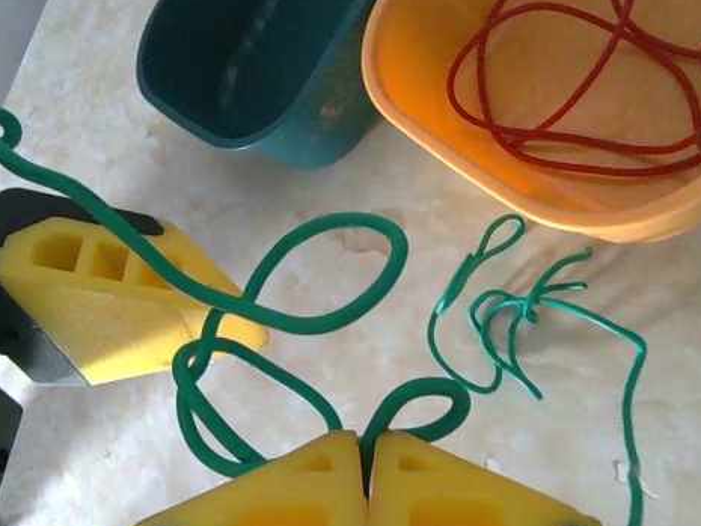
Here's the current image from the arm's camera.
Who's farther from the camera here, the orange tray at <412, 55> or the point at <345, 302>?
point at <345, 302>

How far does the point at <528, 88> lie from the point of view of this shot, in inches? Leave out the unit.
10.9

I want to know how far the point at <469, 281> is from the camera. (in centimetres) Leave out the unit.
27.4

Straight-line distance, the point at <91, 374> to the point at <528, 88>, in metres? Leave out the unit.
0.222

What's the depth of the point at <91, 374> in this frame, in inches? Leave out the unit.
6.7

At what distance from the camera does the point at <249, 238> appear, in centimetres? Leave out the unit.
36.2

